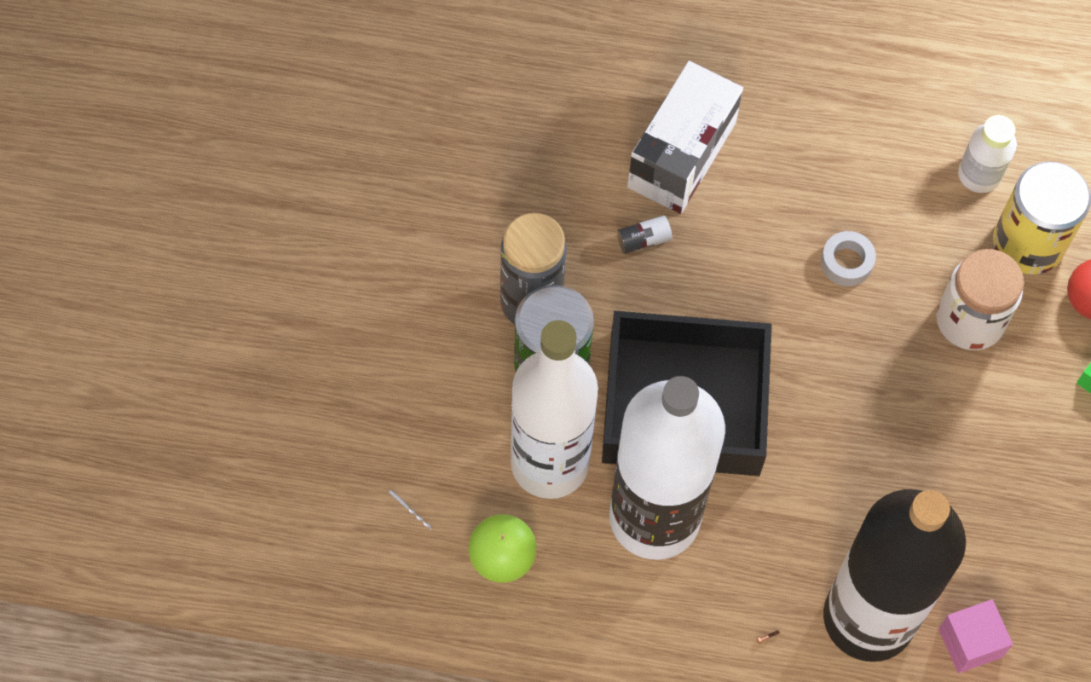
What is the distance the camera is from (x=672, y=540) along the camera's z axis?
2.001m

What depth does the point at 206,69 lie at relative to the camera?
2253 millimetres

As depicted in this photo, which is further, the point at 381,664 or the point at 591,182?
the point at 381,664

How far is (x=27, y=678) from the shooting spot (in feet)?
9.647

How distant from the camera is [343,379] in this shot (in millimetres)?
2116

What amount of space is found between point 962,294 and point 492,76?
546 mm

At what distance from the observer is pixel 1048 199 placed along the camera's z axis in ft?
6.854

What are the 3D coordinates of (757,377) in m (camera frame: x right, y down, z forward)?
(0.208, 0.036, 2.124)

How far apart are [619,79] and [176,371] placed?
55.2 centimetres

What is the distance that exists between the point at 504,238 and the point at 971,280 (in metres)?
0.450

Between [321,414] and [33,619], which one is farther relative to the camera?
[33,619]

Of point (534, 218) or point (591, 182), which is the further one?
point (591, 182)

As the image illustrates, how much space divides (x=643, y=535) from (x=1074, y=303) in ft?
1.655

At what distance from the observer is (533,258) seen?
201.4cm

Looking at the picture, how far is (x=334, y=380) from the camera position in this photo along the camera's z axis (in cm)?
211.6

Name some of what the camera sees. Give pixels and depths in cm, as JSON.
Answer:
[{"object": "cube", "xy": [975, 636], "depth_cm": 197.9}, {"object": "bottle", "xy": [665, 467], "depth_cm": 183.2}]

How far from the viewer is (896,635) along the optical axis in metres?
1.934

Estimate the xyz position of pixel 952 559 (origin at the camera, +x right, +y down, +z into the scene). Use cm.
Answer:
(33.9, 18.2, 179.7)
